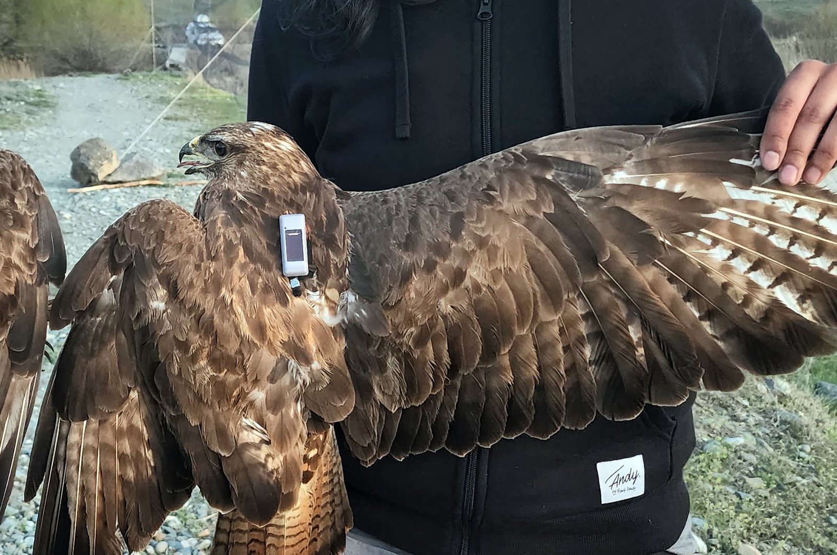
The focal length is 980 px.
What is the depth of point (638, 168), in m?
0.88
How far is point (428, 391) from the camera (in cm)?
88.2
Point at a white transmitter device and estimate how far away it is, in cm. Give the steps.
Location: (294, 245)
Opposite edges: (291, 214), (296, 277)
Apparent span = √((296 − 291)² + (277 − 214)²) = 63 px
Real span ≈ 5.5 cm
Depth = focal length × real span ÷ apparent span = 980 × 5.5 ÷ 63 = 85.6 cm
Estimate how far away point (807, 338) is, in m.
0.85
